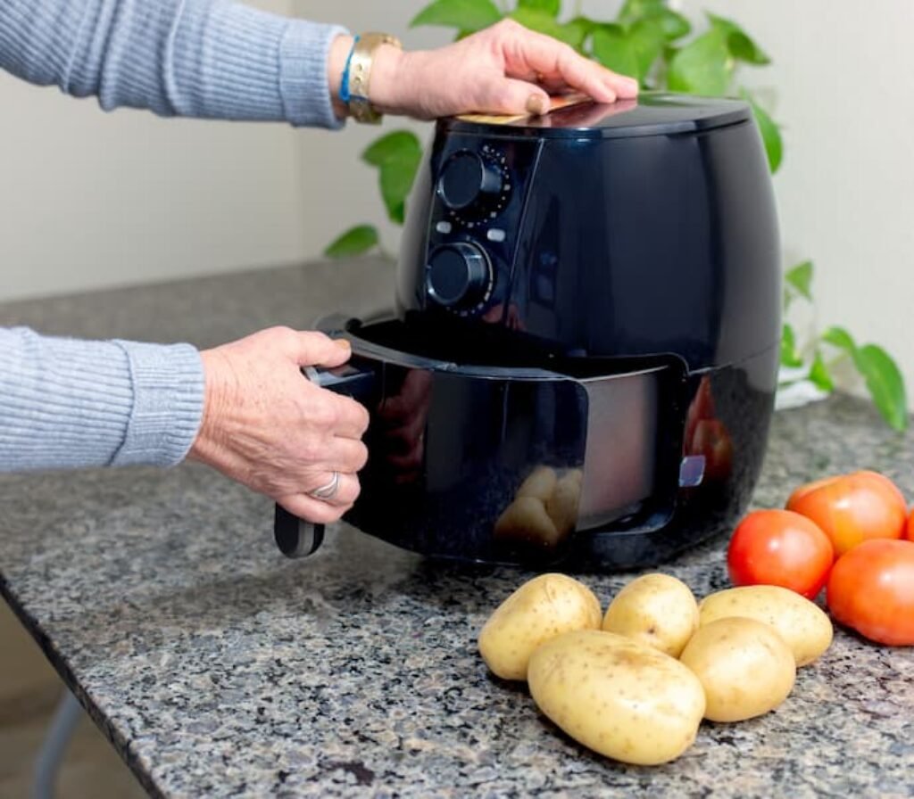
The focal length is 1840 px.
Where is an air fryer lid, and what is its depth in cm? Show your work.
Location: (619, 119)
Endpoints: (446, 127), (748, 111)
Size in the image = √((748 - 446)² + (127 - 111)²) = 302 px
Real size ≈ 19.3 cm
Depth = focal length × real size / size in the image = 1840 × 19.3 / 302 = 117.6 cm
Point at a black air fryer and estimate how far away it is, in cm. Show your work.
Location: (571, 339)
Endpoints: (444, 555), (714, 102)
Size in the image = √((714 - 444)² + (555 - 102)²) = 527 px
Real size ≈ 33.3 cm
Depth = focal length × real size / size in the image = 1840 × 33.3 / 527 = 116.3 cm
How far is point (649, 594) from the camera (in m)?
1.083
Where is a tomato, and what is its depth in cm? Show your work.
Location: (852, 507)
Endpoints: (787, 501), (907, 514)
Size in the image = √((907 - 787)² + (514 - 501)²) = 121 px
Real size ≈ 7.9 cm
Depth = focal length × real size / size in the image = 1840 × 7.9 / 121 = 120.1 cm
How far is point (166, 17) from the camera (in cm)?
138.4
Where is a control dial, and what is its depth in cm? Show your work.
Location: (470, 182)
Endpoints: (438, 184), (504, 179)
Size in the image = √((504 - 438)² + (184 - 179)²) = 66 px
Real size ≈ 4.2 cm
Depth = focal length × real size / size in the image = 1840 × 4.2 / 66 = 117.1 cm
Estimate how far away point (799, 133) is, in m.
1.606
